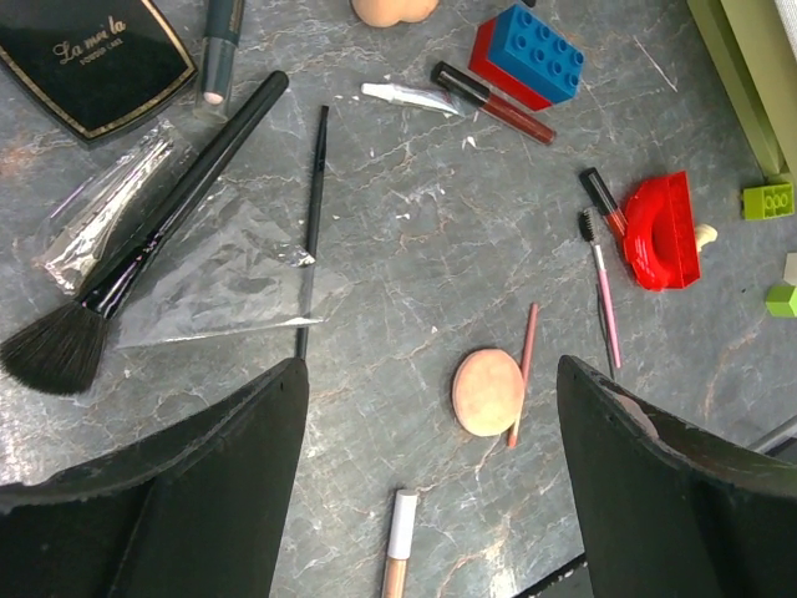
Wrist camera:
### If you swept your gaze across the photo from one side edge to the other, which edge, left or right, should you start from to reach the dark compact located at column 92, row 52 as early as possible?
left

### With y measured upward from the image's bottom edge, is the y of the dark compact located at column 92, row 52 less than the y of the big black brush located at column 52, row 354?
no

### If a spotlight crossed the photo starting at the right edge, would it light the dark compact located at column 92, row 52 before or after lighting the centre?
after

